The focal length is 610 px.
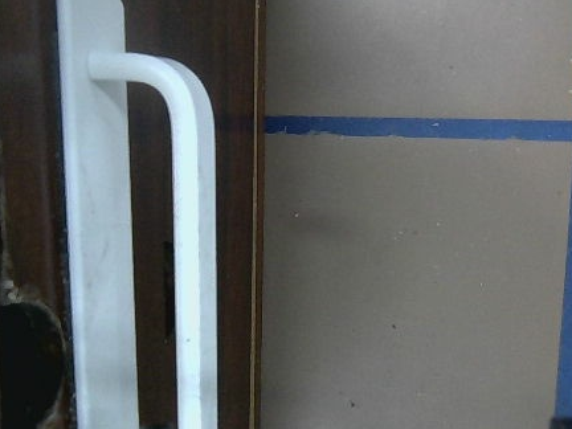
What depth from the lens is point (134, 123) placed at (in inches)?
7.60

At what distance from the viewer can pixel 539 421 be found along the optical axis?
30.8cm

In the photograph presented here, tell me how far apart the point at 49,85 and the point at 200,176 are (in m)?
0.045

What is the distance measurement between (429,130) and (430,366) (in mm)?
124

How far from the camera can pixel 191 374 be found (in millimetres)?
174

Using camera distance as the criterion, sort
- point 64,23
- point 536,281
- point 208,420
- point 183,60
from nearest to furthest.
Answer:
point 64,23, point 208,420, point 183,60, point 536,281

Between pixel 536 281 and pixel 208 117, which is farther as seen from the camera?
pixel 536 281

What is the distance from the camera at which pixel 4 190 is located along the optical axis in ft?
0.487

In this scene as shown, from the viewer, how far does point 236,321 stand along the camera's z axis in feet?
1.015

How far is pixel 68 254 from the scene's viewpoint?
0.171 meters

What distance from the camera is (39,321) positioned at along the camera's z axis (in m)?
0.167

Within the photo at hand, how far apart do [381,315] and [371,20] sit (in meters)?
0.153

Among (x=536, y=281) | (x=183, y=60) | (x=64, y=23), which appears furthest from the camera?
(x=536, y=281)

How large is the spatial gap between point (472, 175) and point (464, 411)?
0.408 feet

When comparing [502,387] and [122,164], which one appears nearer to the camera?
[122,164]

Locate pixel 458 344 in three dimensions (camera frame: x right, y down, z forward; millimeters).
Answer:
(90, 68, 314)

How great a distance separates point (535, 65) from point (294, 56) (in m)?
0.119

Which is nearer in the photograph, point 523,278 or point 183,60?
point 183,60

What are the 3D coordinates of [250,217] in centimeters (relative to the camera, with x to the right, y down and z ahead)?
(-1.8, 0.2, 31.6)

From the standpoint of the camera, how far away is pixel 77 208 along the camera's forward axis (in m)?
0.168

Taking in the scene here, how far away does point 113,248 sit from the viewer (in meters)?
0.182

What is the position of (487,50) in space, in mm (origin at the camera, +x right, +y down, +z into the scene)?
(97, -78, 288)

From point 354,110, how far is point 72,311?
0.186 m
